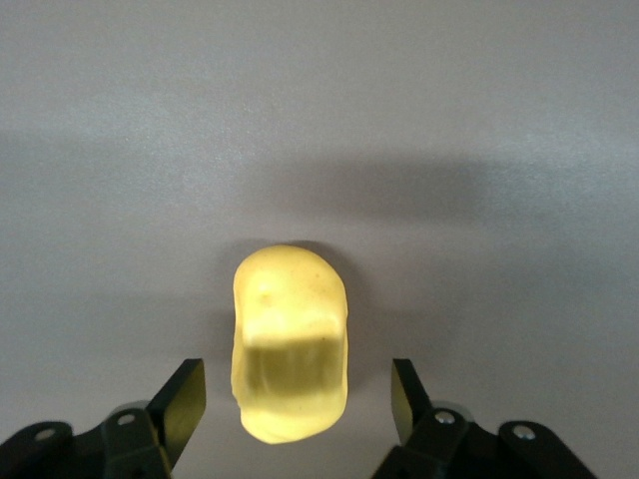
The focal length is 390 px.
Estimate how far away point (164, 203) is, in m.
0.188
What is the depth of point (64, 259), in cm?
19.4
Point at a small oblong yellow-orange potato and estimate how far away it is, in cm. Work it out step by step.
Position in the image: (290, 383)
Endpoints: (289, 245), (289, 441)
Apparent span = 441 - 245 = 196 px
Actual span: about 8.2 cm
Distance = focal length * actual span / apparent span = 390 * 8.2 / 196 = 16.3 cm
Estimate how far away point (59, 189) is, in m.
0.188
